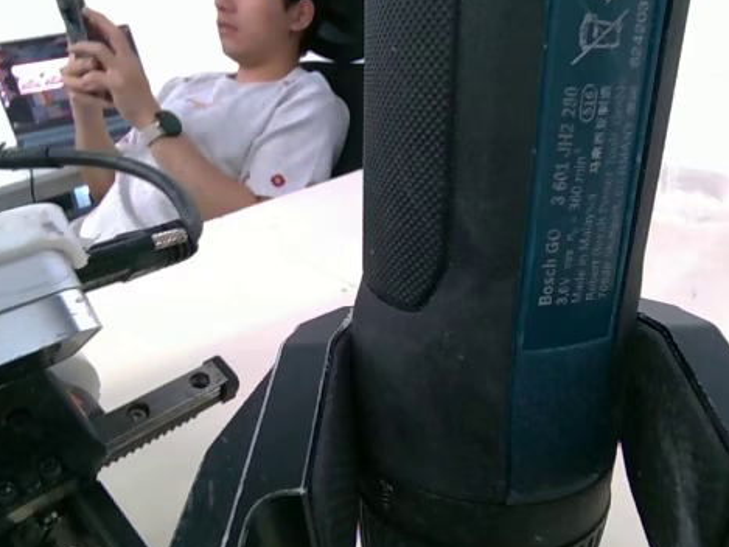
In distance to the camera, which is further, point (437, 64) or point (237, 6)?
point (237, 6)

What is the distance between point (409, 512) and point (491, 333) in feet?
0.094

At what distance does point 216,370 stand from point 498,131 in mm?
149

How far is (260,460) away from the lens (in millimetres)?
63

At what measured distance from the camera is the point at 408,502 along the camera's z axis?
0.260 ft

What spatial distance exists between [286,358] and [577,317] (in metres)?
0.036

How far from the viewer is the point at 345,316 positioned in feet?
0.289

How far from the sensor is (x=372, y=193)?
73 millimetres

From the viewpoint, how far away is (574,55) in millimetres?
60

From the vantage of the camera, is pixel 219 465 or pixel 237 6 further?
pixel 237 6

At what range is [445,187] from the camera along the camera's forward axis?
65 mm

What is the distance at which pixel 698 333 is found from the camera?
0.071 metres

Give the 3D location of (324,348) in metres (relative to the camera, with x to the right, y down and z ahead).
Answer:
(-0.005, 0.010, 0.078)

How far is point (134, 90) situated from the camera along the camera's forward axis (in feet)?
2.997

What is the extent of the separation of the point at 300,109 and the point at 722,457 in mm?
979

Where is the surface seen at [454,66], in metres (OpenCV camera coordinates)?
(0.009, -0.021, 0.061)

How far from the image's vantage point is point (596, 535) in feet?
0.269

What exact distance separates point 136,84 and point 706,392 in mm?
968

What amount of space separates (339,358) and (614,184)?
0.039 m

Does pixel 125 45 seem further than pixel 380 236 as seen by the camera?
Yes

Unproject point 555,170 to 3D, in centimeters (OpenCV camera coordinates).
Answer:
(2.0, -1.1, 6.3)
